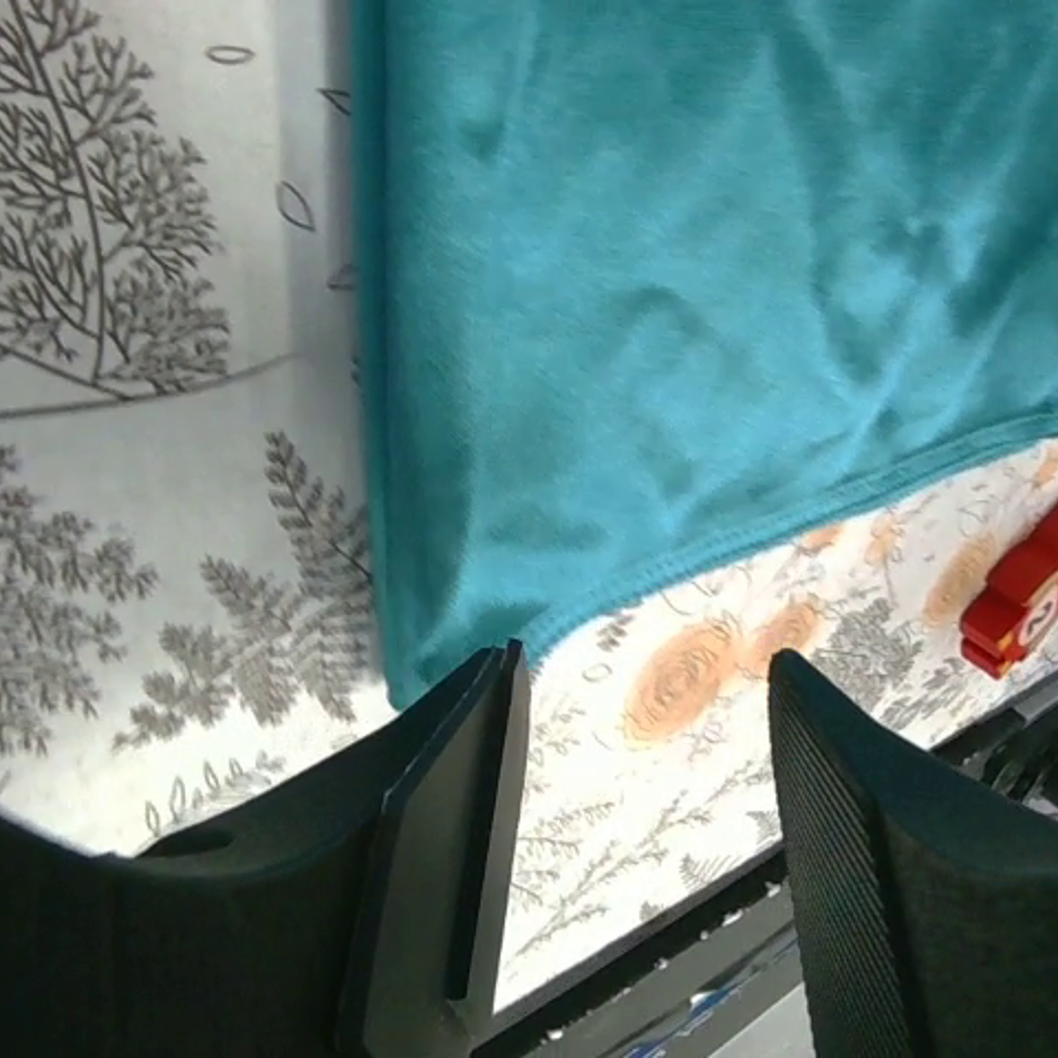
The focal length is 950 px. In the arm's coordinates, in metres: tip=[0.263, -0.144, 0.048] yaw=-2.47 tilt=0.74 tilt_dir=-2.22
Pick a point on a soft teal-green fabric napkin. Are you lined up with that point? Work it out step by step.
Soft teal-green fabric napkin: at (743, 219)
Going straight down, the gripper lands at: (514, 550)
Offset right in the picture ≈ 0.055 m
Offset up in the picture ≈ 0.045 m
Picture right, in the arm's axes = (cos(yaw), sin(yaw)) = (cos(-2.47), sin(-2.47)) = (-0.783, -0.622)
Picture up, in the arm's axes = (-sin(yaw), cos(yaw)) = (0.622, -0.783)
Move = offset right × picture right + offset up × picture up = 0.055 × (-0.783, -0.622) + 0.045 × (0.622, -0.783) = (-0.015, -0.069) m
New position = tip + move = (0.263, -0.144) + (-0.015, -0.069) = (0.248, -0.213) m
Length of the move = √((-0.015)² + (-0.069)²) = 0.071 m
Lined up (within 0.02 m)? 0.071 ≥ 0.02, so no
